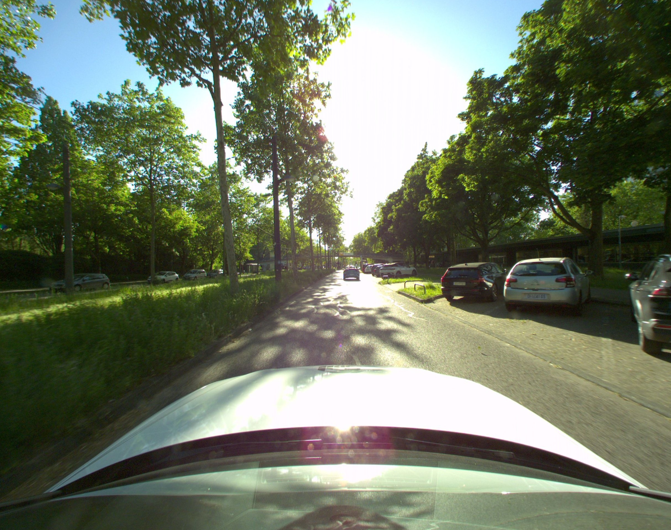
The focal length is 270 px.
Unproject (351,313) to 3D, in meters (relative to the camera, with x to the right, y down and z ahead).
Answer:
(0.50, 1.51, 8.50)

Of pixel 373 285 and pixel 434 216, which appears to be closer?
pixel 373 285

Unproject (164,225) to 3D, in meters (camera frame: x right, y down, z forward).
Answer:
(-21.10, -4.84, 32.94)

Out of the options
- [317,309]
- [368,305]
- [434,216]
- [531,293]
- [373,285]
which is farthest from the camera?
[434,216]

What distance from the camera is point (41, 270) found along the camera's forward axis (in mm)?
28524

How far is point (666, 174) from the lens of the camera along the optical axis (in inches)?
539

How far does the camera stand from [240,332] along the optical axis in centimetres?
612

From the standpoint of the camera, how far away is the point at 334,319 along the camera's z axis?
7542mm

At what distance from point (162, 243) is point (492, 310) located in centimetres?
3921

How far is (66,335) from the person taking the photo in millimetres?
4065

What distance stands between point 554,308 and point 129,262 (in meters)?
49.3

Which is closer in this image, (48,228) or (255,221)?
(48,228)

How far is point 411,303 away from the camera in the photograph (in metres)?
10.6

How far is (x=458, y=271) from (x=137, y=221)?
31622 mm

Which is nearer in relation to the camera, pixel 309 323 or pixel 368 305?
pixel 309 323

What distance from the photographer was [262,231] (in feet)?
165

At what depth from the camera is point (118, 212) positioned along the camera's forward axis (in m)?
32.8

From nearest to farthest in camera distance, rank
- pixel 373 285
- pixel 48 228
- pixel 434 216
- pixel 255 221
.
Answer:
pixel 373 285
pixel 434 216
pixel 48 228
pixel 255 221

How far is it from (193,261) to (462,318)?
2337 inches

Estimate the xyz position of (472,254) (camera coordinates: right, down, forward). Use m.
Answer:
(25.75, -1.92, 50.30)

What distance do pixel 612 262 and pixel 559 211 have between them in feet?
56.3

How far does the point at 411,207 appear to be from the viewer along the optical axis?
1437 inches

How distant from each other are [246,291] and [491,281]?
8.36 metres
